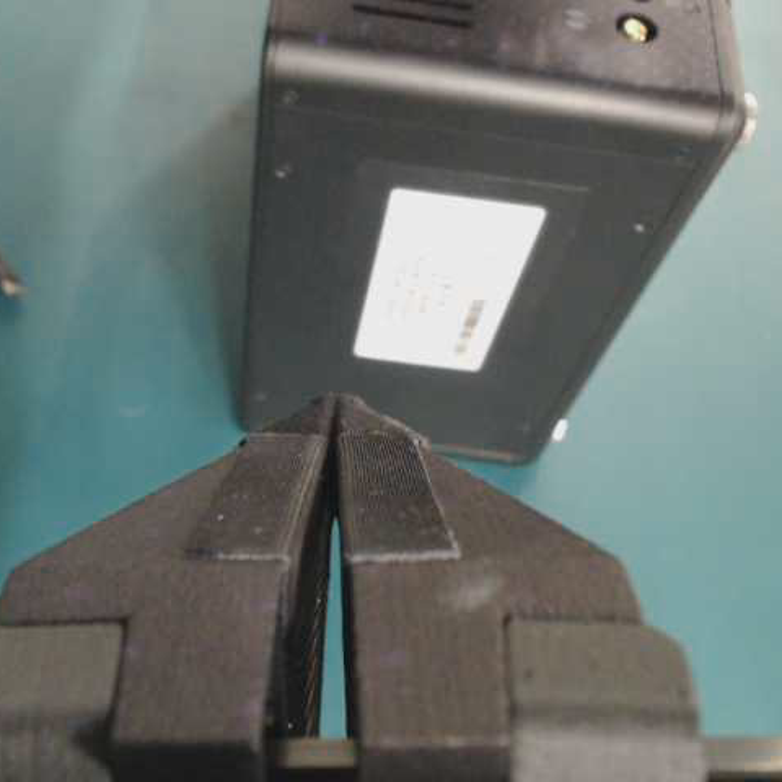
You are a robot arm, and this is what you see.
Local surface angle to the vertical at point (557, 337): 0 degrees
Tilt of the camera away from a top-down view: 31 degrees
